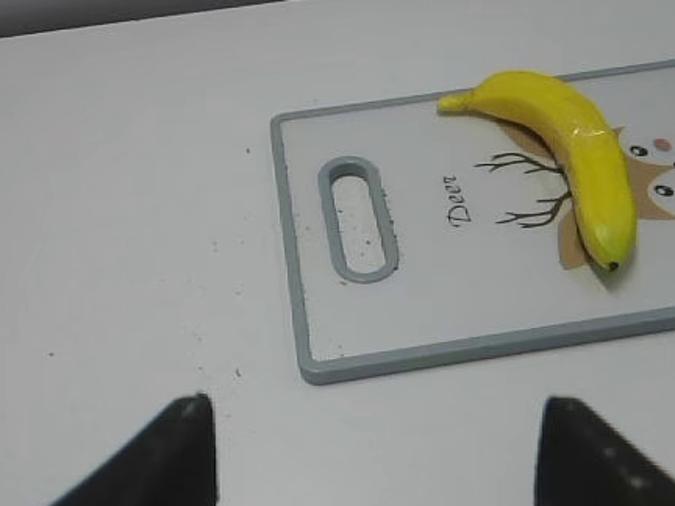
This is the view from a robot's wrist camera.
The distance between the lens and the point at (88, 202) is 20.3 inches.
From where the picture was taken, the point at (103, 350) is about 17.1 inches away.
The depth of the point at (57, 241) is 19.4 inches.
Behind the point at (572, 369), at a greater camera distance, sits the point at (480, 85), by 5.0 inches.
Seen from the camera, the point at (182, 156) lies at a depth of 21.3 inches.
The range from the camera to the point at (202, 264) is 18.6 inches.
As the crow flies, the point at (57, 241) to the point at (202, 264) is 3.8 inches.
